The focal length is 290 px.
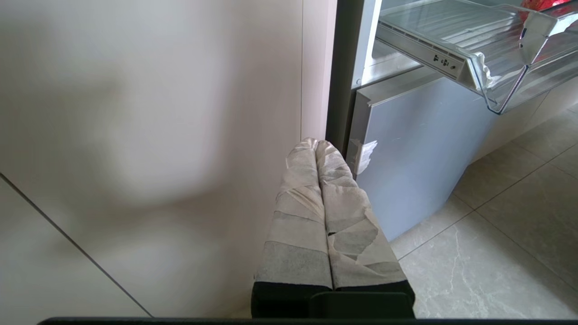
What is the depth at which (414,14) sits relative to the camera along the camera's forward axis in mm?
633

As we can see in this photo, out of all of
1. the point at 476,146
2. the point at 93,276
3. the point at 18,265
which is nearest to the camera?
the point at 18,265

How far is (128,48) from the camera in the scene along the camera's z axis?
1.095ft

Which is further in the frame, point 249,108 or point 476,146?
point 476,146

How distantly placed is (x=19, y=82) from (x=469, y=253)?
1.40 meters

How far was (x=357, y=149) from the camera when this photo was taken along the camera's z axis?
2.045 feet

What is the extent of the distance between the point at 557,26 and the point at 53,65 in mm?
564

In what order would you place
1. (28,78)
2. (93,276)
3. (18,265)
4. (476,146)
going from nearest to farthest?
(28,78) < (18,265) < (93,276) < (476,146)

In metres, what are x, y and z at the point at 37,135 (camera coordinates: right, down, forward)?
(-0.288, -0.036, 0.333)

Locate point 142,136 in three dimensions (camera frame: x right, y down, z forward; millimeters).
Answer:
(-205, -42, 407)

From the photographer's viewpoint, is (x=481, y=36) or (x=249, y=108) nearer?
(x=249, y=108)

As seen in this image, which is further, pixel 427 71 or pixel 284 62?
pixel 427 71

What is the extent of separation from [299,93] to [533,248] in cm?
126.4

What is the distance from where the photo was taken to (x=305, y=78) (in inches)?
20.26

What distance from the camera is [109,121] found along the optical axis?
1.211ft

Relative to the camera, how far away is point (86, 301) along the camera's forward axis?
1.773ft

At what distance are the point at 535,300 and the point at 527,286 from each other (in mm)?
50

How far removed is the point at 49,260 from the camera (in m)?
0.44

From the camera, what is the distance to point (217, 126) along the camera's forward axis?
46.8 cm

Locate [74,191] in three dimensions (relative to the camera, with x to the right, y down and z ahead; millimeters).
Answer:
(-292, 34, 397)

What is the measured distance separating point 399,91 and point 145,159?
1.539 feet

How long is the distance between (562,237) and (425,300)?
0.69 meters

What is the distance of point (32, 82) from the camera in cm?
30.3
